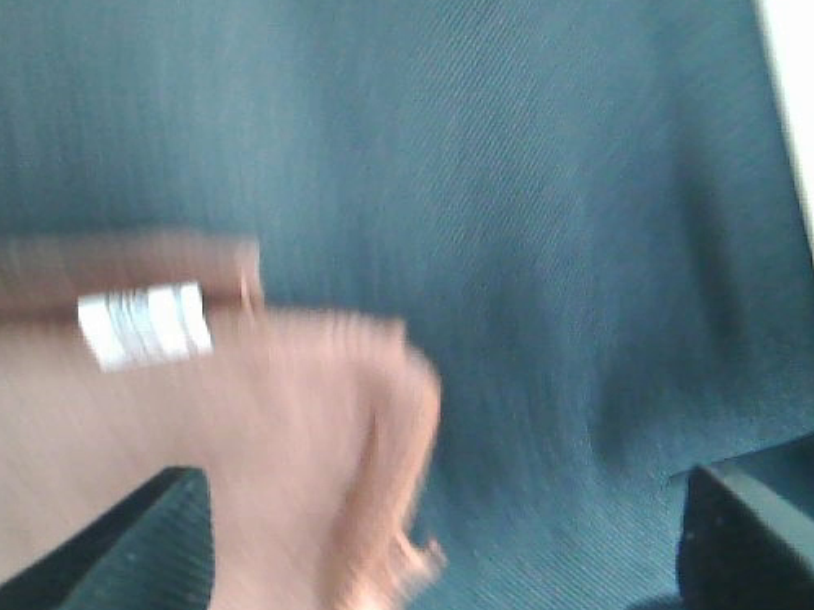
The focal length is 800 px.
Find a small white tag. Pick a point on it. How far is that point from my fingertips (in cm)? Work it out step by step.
Where the fingertips would meet: pixel (446, 523), depth ≈ 12.1 cm
Small white tag: pixel (145, 323), depth ≈ 20.7 cm
Ahead = object depth - fingertip depth = 20.7 - 12.1 = 8.6 cm
Right of the fingertips ≈ -7.7 cm
Down from the fingertips ≈ -2.9 cm
Total distance = √(ahead² + right² + down²) = √(8.6² + (-7.7)² + (-2.9)²) = 11.9 cm
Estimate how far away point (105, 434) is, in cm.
19.9
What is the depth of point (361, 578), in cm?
23.4
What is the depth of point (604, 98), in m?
0.32
